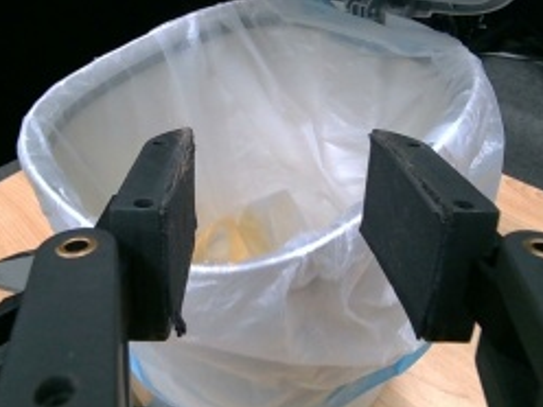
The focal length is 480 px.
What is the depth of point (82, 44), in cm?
123.0
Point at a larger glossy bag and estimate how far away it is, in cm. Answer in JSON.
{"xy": [270, 71], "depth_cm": 33.3}
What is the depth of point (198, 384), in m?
0.204
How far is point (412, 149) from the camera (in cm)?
9.5
